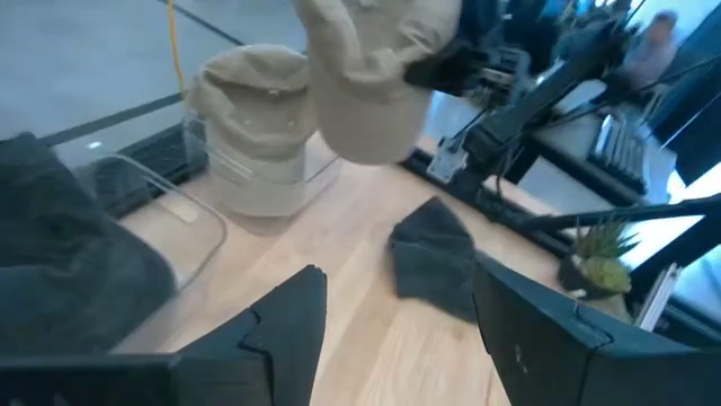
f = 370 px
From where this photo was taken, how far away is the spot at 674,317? 26.3 in
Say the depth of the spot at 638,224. 24.2 in
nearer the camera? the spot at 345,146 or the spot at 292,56 the spot at 345,146
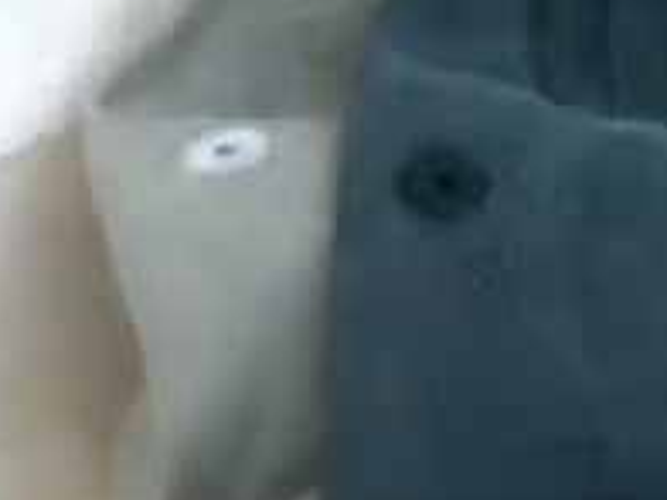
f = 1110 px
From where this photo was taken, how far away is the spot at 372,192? 4.9 in
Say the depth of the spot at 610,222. 4.8 in
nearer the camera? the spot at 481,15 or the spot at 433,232 the spot at 433,232
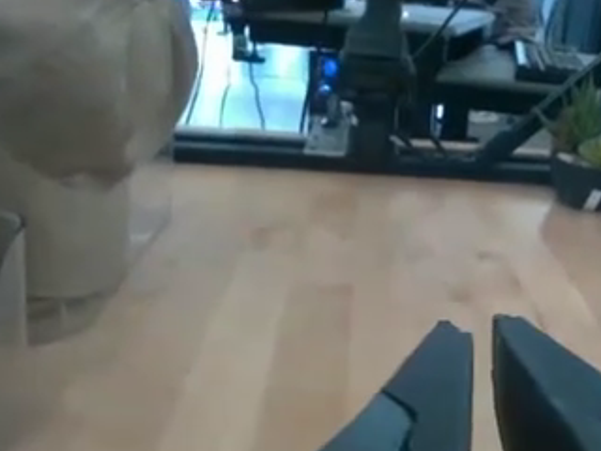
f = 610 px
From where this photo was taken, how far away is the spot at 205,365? 15.2 in
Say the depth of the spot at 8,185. 15.0 in
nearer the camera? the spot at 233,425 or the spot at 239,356 the spot at 233,425
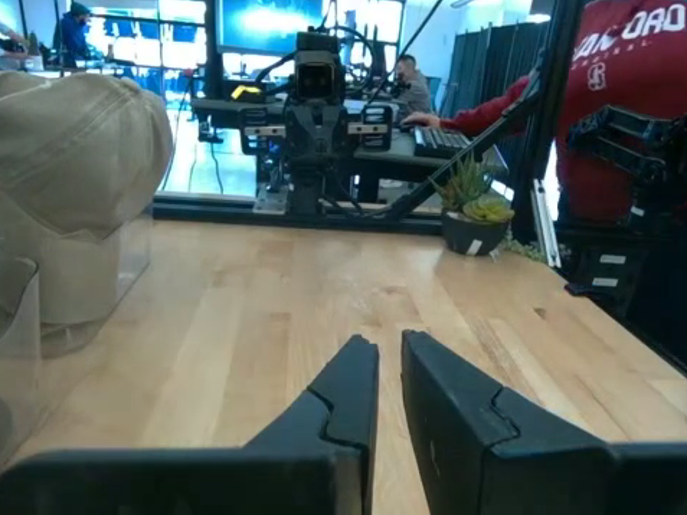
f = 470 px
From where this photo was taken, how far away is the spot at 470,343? 17.9 in
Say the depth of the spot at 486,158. 29.4 in
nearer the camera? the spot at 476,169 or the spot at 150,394 the spot at 150,394
